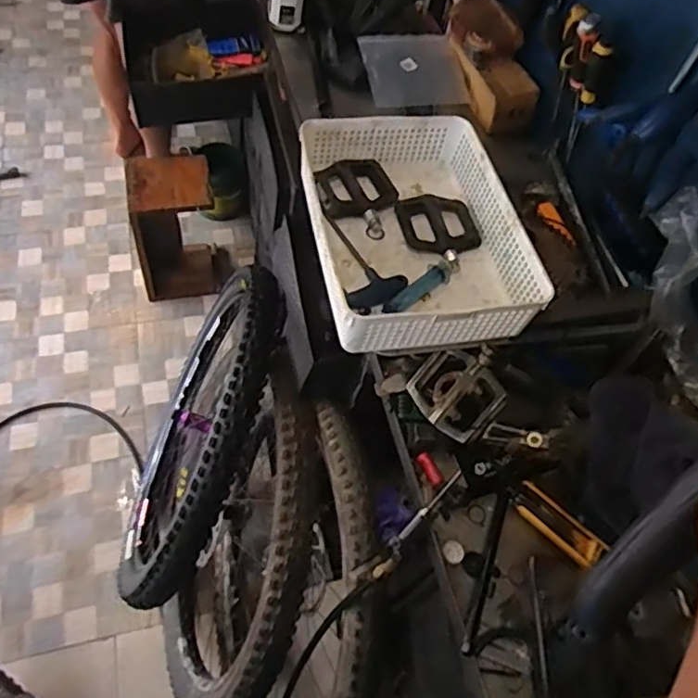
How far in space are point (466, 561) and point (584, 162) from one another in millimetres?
623

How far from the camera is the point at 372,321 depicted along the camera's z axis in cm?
63.3

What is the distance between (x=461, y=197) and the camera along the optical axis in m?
0.840

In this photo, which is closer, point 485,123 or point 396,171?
point 396,171

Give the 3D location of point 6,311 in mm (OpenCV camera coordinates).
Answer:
(-952, -107, 1632)

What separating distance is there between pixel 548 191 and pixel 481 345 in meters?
0.345

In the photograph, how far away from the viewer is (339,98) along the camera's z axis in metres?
1.035

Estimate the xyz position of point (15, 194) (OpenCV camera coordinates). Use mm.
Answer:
(-1042, -487, 1803)

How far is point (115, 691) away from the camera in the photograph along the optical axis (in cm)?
125.8

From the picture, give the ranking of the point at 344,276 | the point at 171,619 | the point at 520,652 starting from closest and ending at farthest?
the point at 520,652 → the point at 344,276 → the point at 171,619

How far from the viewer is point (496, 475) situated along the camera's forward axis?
738mm

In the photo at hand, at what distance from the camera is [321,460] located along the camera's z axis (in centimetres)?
93.6

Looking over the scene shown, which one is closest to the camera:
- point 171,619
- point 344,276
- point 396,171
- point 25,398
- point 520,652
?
point 520,652

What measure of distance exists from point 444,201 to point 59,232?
4.654 feet

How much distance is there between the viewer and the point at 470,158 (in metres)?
0.808

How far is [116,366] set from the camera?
1.607 meters

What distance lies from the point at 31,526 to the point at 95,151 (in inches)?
47.62

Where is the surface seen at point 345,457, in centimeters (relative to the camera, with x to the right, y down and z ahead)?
(-0.6, 16.1, 93.1)

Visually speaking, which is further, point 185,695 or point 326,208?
point 185,695

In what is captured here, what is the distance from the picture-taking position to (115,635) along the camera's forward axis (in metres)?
1.324

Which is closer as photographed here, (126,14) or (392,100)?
(392,100)

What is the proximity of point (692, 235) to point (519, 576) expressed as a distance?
1.439 feet

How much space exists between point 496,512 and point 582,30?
2.093 ft
